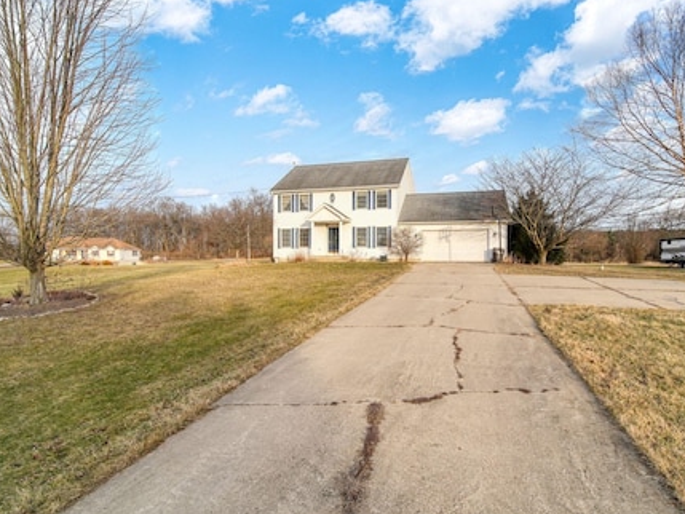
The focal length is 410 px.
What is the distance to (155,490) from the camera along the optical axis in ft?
8.38

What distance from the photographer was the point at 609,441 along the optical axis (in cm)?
289

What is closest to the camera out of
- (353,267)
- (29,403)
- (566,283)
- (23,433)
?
(23,433)

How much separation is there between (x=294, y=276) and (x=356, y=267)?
5.46 metres

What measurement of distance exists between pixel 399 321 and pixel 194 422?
442 cm

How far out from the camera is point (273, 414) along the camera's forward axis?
3598mm

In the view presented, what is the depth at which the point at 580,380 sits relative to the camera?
4155mm

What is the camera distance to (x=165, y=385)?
4.46 meters

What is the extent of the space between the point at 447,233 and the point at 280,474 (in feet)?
83.3

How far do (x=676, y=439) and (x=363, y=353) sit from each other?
3345 millimetres

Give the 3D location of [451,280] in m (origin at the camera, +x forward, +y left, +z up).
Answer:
(14.10, -3.88, -0.84)

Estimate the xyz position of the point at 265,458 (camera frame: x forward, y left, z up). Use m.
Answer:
(2.84, 0.52, -1.41)

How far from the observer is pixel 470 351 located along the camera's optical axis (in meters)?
5.31

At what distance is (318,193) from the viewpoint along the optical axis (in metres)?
29.5

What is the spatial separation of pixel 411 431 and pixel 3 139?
1062 centimetres

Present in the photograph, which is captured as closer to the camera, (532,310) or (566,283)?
(532,310)

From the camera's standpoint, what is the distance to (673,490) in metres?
2.27

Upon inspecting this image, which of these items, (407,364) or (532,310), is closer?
(407,364)

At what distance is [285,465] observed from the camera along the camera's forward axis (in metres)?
2.75

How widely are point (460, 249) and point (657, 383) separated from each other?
22.9 metres

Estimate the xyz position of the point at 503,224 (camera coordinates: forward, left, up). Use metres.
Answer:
(25.69, -10.54, 2.08)

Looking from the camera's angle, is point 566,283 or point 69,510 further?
point 566,283

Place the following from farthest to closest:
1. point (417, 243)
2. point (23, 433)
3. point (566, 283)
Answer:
point (417, 243)
point (566, 283)
point (23, 433)
